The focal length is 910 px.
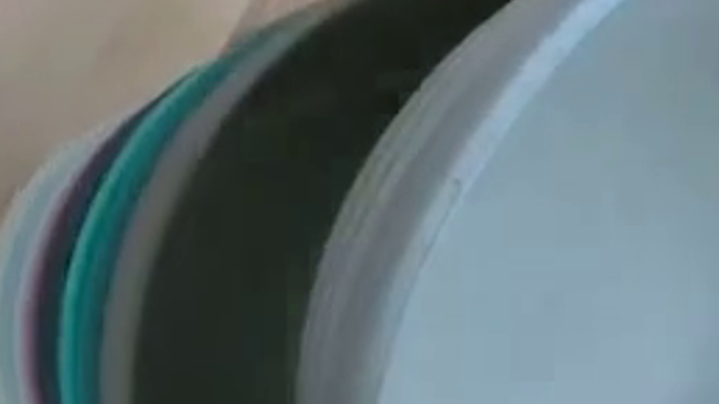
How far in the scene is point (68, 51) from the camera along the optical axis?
354 millimetres

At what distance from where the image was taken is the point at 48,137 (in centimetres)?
34.8

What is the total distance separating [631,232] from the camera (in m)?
0.175

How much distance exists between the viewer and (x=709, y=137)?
0.172 m

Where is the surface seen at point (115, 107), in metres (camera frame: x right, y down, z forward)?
(-0.099, -0.039, 0.364)

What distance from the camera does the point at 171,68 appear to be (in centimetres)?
38.0

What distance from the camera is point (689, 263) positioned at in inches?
7.18

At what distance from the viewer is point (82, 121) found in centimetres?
35.5

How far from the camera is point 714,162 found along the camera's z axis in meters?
0.175

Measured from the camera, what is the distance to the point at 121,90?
36.6 cm
